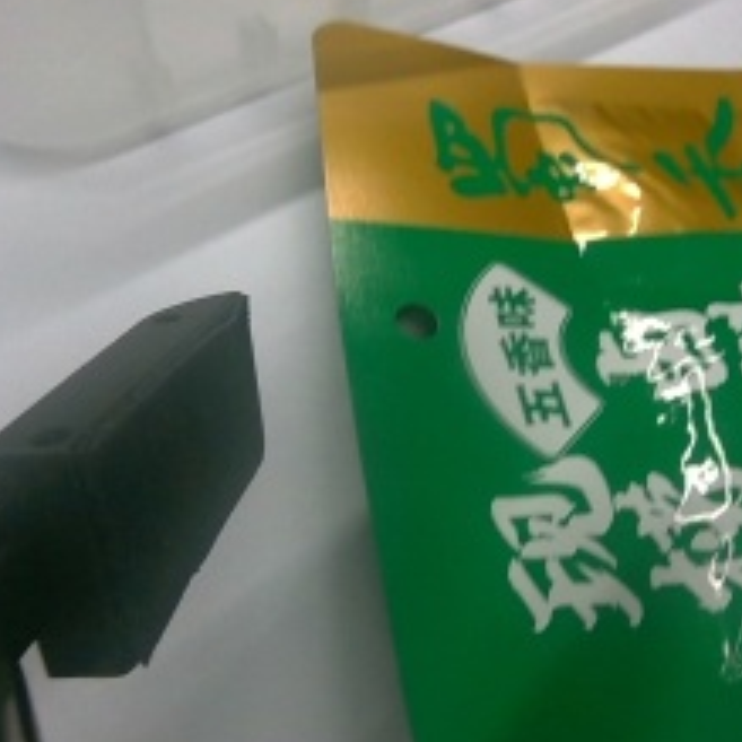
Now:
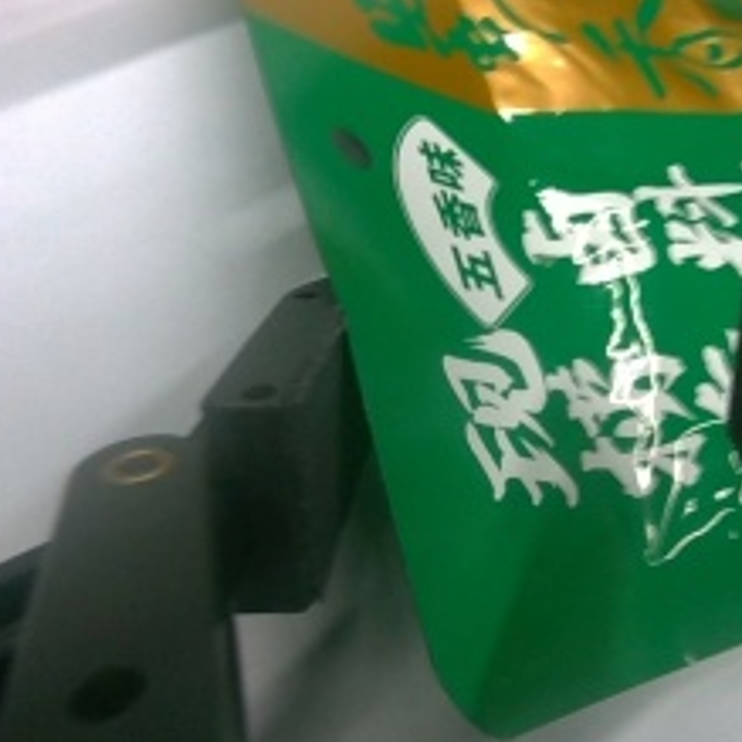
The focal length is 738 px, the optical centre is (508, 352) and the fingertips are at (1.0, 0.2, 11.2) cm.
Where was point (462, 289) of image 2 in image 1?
[524, 426]
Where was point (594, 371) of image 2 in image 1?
[669, 484]
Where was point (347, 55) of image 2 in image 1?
[423, 224]
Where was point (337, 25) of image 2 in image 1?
[415, 196]
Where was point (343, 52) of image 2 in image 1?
[420, 222]
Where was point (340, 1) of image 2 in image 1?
[423, 166]
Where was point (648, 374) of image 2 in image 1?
[722, 487]
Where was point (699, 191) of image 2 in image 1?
out of view
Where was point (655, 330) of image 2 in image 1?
[729, 443]
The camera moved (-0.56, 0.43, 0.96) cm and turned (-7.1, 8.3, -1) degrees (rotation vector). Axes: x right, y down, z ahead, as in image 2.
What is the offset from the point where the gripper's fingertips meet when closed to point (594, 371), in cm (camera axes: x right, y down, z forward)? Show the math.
Match in image 1: (669, 484)
Lens distortion: small
With the camera's turn undone = (669, 484) rotated by (7.1, -8.3, 1) degrees = (557, 391)
Shift in x = 557 - 594 = -37 px
Pixels from centre = 557 - 508 = 49 px
Depth = (focal length * move right - pixels from centre * move ahead) / shift = (738 * (-0.56) - 49 * 0.96) / (-37) = (-413.28 - 47.04) / (-37) = -460.32 / (-37) = 12.4 cm
Right of the camera = (x - centre x) * depth / focal length = (594 - 508) * 12.4 / 738 = 1.4 cm
Down from the camera = (y - centre y) * depth / focal length = (371 - 352) * 12.4 / 738 = 0.3 cm
From the fingertips = (right, down, depth) - fingertips = (1.4, 0.3, 12.4) - (1.0, 0.2, 11.2) = (0.4, 0.1, 1.2) cm
Would the fingertips close on that exact spot? maybe
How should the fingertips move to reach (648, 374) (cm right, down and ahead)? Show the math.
Match in image 1: (722, 487)
Lens distortion: small
With the camera's turn undone = (722, 487) rotated by (7.1, -8.3, 1) degrees = (606, 394)
Shift in x = 606 - 648 = -42 px
Pixels from centre = 606 - 508 = 98 px
Depth = (focal length * move right - pixels from centre * move ahead) / shift = (738 * (-0.56) - 98 * 0.96) / (-42) = (-413.28 - 94.08) / (-42) = -507.36 / (-42) = 12.1 cm
Right of the camera = (x - centre x) * depth / focal length = (648 - 508) * 12.1 / 738 = 2.3 cm
Down from the camera = (y - centre y) * depth / focal length = (374 - 352) * 12.1 / 738 = 0.4 cm
From the fingertips = (right, down, depth) - fingertips = (2.3, 0.4, 12.1) - (1.0, 0.2, 11.2) = (1.3, 0.2, 0.9) cm
Would the fingertips close on that exact spot? maybe
